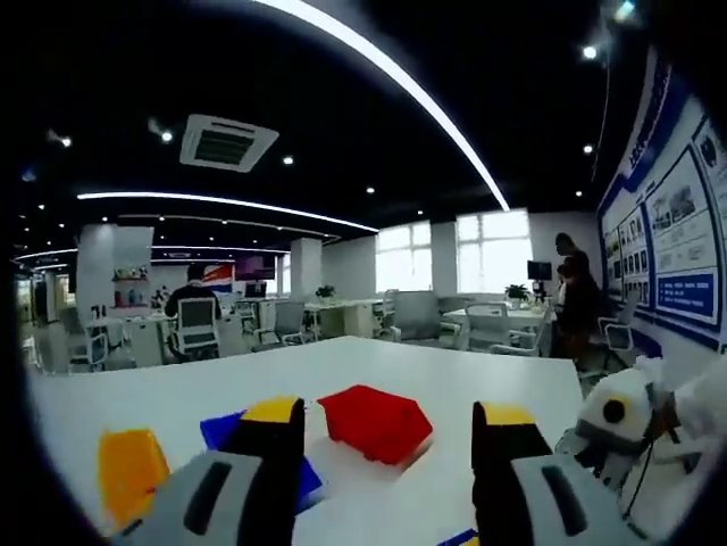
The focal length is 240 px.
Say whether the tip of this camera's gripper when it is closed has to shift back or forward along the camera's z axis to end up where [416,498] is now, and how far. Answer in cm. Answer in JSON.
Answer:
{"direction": "forward", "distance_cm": 10.7}

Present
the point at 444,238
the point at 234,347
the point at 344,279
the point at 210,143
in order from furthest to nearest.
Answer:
the point at 344,279 → the point at 444,238 → the point at 234,347 → the point at 210,143

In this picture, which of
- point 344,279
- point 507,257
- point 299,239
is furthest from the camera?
point 344,279

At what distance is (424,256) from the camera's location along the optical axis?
17.118ft

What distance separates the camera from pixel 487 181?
2.962m

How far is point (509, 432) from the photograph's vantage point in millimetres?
71

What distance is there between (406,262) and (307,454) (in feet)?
17.251

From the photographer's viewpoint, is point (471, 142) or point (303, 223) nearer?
point (471, 142)

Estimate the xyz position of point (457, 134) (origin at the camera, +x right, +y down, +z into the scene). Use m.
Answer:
(0.777, -1.611, 1.945)

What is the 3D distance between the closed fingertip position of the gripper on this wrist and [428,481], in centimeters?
27.2

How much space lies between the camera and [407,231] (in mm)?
5434

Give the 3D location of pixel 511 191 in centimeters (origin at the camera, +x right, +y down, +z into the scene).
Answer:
(242.9, -189.4, 366.2)

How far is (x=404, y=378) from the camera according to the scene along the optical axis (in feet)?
2.309

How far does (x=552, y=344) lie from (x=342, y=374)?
8.713 ft

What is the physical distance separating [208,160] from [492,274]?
498.4cm

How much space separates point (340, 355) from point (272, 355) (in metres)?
0.296

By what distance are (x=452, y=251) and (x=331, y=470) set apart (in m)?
4.984

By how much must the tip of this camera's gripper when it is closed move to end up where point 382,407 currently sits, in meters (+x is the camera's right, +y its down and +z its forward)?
(0.006, 0.168, 0.302)

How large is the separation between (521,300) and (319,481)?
11.075ft

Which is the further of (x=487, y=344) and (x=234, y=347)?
(x=234, y=347)

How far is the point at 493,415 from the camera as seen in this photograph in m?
0.085

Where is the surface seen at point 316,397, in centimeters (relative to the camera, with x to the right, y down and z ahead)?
(-16.6, 26.8, 56.8)

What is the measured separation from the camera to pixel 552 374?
1.917ft

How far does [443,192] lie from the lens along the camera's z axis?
13.603 feet

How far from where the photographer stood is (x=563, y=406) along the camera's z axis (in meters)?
0.392

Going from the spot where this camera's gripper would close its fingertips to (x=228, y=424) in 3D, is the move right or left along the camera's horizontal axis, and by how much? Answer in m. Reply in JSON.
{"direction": "left", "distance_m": 0.240}

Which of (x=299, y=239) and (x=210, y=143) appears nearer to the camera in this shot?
(x=210, y=143)
